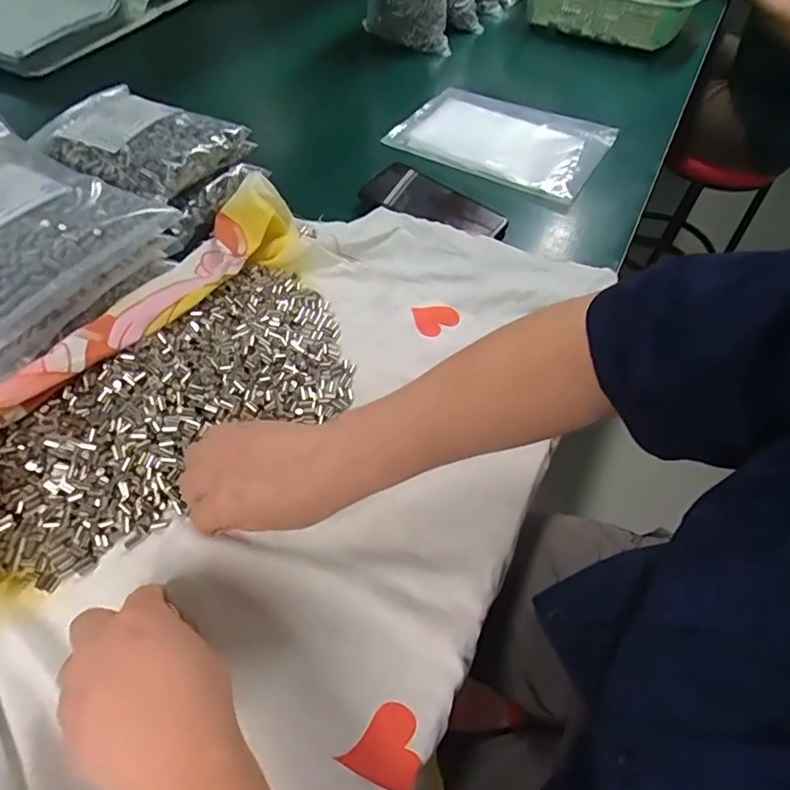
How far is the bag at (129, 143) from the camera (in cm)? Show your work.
Endpoints: (29, 140), (254, 146)
Physical size ≈ 22.5 cm
Size in the image = √((254 − 29)² + (146 − 140)²) = 225 px
Focal length ≈ 530 px
Distance from the camera = focal length × physical size ÷ size in the image = 530 × 22.5 ÷ 225 = 53.0 cm
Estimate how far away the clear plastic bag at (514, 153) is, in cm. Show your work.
Endpoints: (381, 140), (617, 129)
Physical size ≈ 31.5 cm
Size in the image = √((617 − 381)² + (140 − 129)²) = 236 px
Distance from the camera = focal length × physical size ÷ size in the image = 530 × 31.5 ÷ 236 = 70.7 cm
